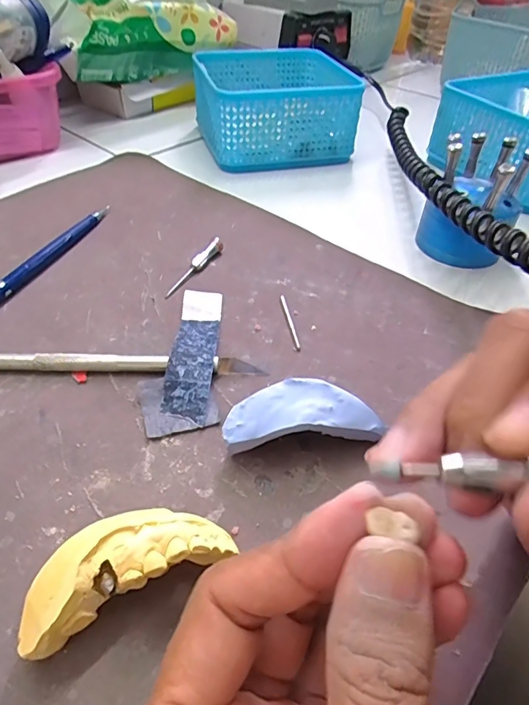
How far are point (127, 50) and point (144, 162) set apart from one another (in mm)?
132

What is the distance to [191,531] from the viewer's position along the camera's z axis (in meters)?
0.156

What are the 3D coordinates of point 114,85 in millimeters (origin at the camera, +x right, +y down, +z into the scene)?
(-149, -265, 472)

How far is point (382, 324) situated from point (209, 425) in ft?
0.392

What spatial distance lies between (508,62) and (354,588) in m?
0.659

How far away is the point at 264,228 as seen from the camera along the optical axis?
338mm

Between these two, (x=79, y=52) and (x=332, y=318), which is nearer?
(x=332, y=318)

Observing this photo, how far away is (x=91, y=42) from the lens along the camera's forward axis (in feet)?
1.389

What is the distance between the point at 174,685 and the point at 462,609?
2.54 inches

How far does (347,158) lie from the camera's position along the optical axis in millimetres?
430

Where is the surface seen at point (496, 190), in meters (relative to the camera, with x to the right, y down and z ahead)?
(0.140, -0.098, 0.286)

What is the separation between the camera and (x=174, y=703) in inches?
3.94

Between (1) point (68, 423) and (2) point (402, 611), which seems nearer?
(2) point (402, 611)

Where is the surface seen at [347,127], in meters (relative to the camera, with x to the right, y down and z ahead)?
(0.072, -0.195, 0.411)

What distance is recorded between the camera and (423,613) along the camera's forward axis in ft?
0.312

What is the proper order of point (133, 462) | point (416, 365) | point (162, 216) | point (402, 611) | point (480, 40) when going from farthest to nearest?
point (480, 40), point (162, 216), point (416, 365), point (133, 462), point (402, 611)

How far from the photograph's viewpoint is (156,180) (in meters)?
0.387

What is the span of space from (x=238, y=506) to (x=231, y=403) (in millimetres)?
53

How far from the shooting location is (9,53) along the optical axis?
367 mm

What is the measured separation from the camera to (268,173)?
1.350 feet

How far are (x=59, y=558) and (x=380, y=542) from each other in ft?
0.336

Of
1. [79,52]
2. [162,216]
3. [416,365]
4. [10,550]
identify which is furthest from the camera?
[79,52]

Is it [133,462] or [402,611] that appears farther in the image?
[133,462]
